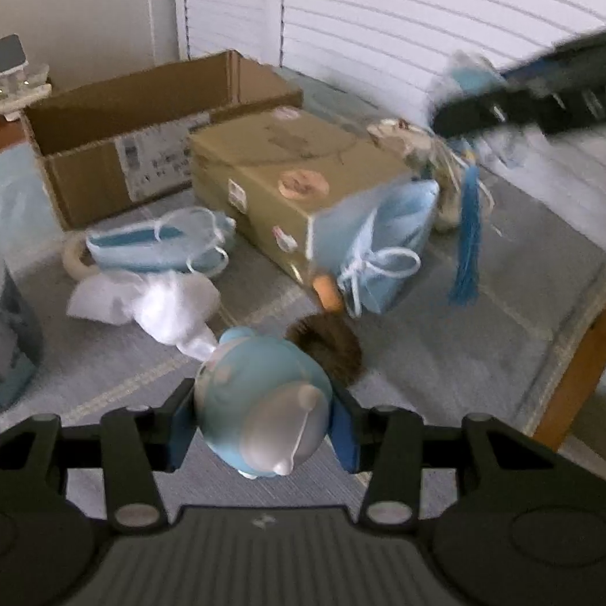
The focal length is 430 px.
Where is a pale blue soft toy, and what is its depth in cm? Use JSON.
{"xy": [263, 398], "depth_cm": 11.8}
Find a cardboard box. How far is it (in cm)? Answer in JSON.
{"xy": [110, 144], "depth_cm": 27.4}
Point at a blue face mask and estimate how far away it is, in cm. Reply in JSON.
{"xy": [192, 240], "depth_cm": 24.7}
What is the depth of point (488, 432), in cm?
8.2
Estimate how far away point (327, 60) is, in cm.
52.0
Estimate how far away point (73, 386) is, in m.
0.22
